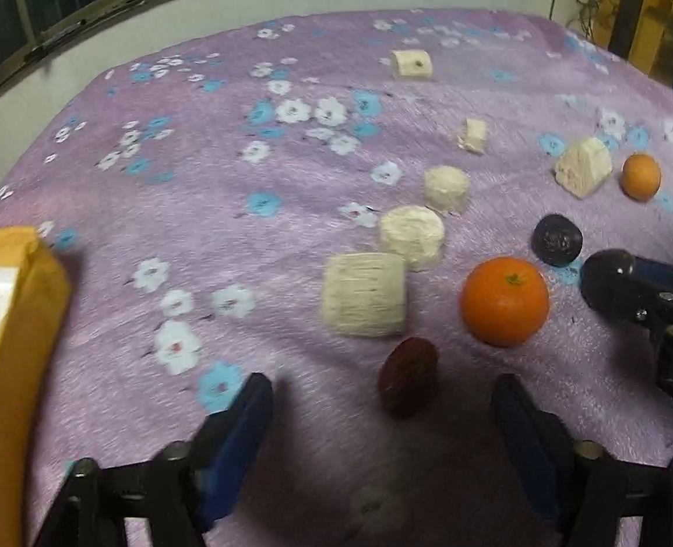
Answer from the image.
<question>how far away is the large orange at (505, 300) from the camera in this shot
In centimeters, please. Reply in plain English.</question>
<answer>From the lens, the large orange at (505, 300) is about 11.0cm away.</answer>
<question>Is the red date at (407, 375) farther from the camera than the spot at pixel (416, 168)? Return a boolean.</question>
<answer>False</answer>
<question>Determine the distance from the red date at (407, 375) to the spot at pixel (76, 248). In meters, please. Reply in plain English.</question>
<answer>The actual distance between the red date at (407, 375) and the spot at pixel (76, 248) is close to 0.215m.</answer>
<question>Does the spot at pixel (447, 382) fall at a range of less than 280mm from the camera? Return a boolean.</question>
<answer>True</answer>
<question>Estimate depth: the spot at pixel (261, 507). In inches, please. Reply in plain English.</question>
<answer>The camera sees the spot at pixel (261, 507) at a depth of 3.9in.</answer>
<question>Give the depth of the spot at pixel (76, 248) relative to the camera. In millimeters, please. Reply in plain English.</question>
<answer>Measured from the camera, the spot at pixel (76, 248) is 189mm away.</answer>
